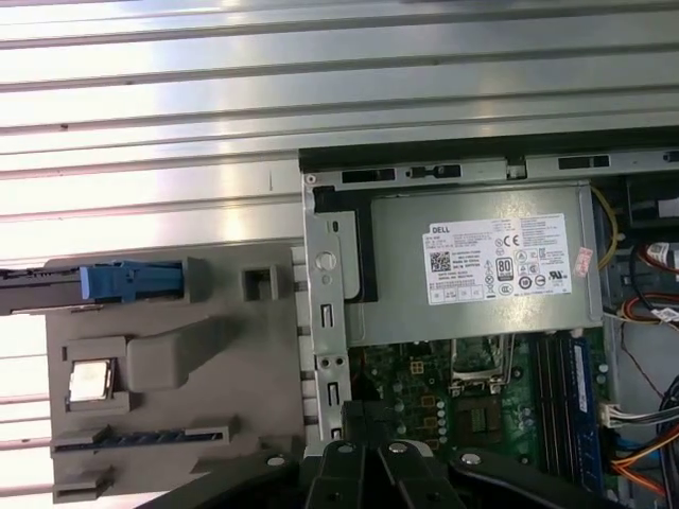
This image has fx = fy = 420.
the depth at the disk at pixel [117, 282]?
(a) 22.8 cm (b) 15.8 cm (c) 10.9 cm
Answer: (a)
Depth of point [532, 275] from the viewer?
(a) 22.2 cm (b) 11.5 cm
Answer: (a)
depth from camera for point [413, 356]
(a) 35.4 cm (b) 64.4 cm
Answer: (a)
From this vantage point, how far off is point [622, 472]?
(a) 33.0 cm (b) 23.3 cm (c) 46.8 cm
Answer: (a)
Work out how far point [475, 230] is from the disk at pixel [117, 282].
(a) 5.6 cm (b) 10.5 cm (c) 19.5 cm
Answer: (c)
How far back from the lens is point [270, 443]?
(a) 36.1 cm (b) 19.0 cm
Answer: (a)
